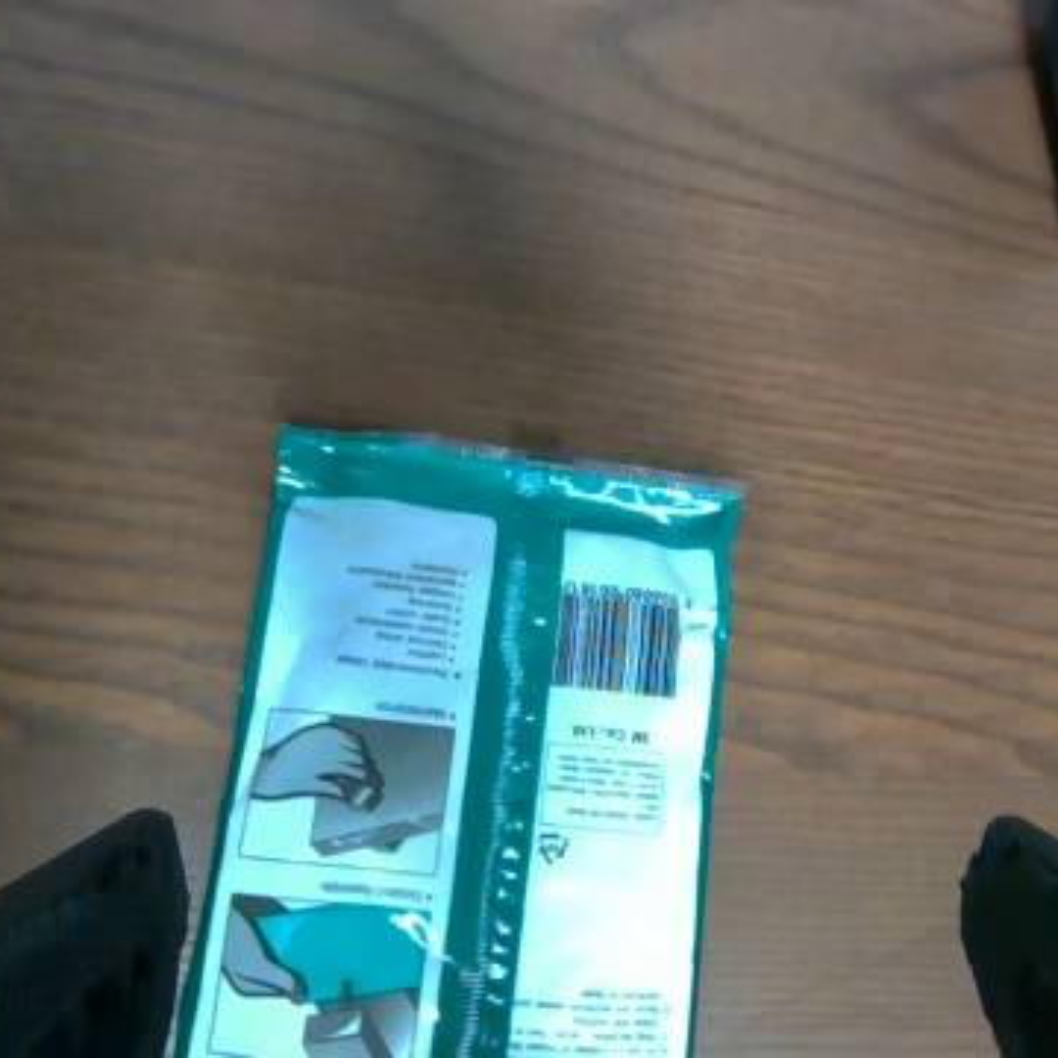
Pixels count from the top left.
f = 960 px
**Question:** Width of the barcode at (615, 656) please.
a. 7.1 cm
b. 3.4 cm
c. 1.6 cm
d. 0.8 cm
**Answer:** b. 3.4 cm

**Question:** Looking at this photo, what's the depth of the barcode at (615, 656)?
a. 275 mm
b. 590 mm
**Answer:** a. 275 mm

